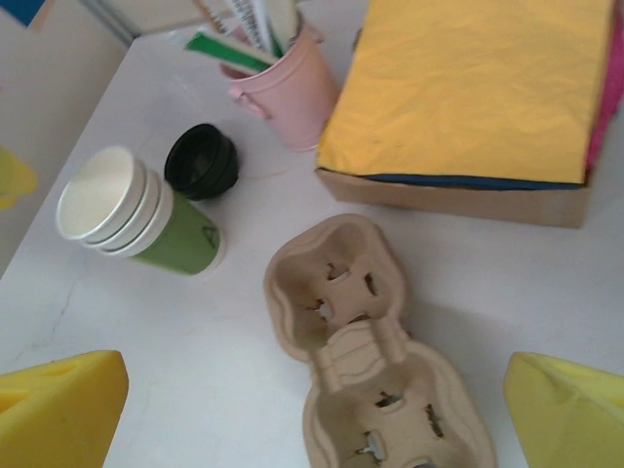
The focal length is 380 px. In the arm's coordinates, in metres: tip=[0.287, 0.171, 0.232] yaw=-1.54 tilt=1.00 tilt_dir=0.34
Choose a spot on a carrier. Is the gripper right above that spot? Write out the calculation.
Carrier: at (361, 341)
Going straight down, the gripper lands at: (433, 403)
Gap right in the image ≈ -0.041 m
Gap up in the image ≈ 0.038 m
Image right, in the arm's axes = (cos(yaw), sin(yaw)) = (cos(-1.54), sin(-1.54)) = (0.031, -1.000)
Image up, in the arm's axes = (-sin(yaw), cos(yaw)) = (1.000, 0.031)
Move = gap right · image right + gap up · image up = -0.041 · (0.031, -1.000) + 0.038 · (1.000, 0.031) = (0.037, 0.042) m
New position = tip + move = (0.287, 0.171) + (0.037, 0.042) = (0.324, 0.213) m
Distance to move = √(0.037² + 0.042²) = 0.056 m
Lined up (within 0.02 m)? 0.056 ≥ 0.02, so no
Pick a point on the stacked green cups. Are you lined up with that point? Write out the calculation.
Stacked green cups: at (147, 219)
Going straight down, the gripper lands at: (433, 403)
Gap right in the image ≈ -0.197 m
Gap up in the image ≈ 0.136 m
Image right, in the arm's axes = (cos(yaw), sin(yaw)) = (cos(-1.54), sin(-1.54)) = (0.031, -1.000)
Image up, in the arm's axes = (-sin(yaw), cos(yaw)) = (1.000, 0.031)
Move = gap right · image right + gap up · image up = -0.197 · (0.031, -1.000) + 0.136 · (1.000, 0.031) = (0.130, 0.201) m
New position = tip + move = (0.287, 0.171) + (0.130, 0.201) = (0.417, 0.372) m
Distance to move = √(0.130² + 0.201²) = 0.239 m
Lined up (within 0.02 m)? 0.239 ≥ 0.02, so no
